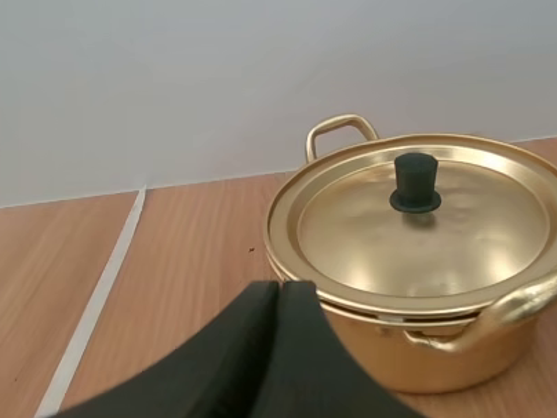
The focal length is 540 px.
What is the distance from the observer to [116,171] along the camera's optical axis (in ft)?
1.683

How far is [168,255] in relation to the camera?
1.386 ft

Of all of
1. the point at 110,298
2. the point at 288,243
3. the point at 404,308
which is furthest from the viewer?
the point at 110,298

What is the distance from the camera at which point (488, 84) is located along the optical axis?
1.502 feet

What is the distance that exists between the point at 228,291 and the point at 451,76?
26.5 centimetres

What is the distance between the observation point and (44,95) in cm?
47.4

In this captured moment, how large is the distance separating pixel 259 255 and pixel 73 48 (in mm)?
232

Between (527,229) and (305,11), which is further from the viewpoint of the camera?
(305,11)

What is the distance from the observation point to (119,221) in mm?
479

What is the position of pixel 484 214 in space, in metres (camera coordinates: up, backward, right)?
(-0.003, -0.272, 0.107)

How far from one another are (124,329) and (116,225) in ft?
0.441

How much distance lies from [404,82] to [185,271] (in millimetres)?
242

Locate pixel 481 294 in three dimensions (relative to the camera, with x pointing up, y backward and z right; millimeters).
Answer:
(-36, -221, 85)

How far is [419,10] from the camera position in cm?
42.4

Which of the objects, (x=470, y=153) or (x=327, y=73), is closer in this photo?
(x=470, y=153)

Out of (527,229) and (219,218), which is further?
(219,218)

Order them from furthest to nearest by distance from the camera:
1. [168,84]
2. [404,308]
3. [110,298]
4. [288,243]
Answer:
[168,84]
[110,298]
[288,243]
[404,308]

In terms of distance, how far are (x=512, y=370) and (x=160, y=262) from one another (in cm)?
25.6

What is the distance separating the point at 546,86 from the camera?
456 millimetres

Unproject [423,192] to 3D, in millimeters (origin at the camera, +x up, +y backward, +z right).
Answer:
(9, -274, 76)

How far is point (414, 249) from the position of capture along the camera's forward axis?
10.20 inches

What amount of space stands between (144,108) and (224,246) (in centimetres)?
15.0

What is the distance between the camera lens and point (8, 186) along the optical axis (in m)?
0.523
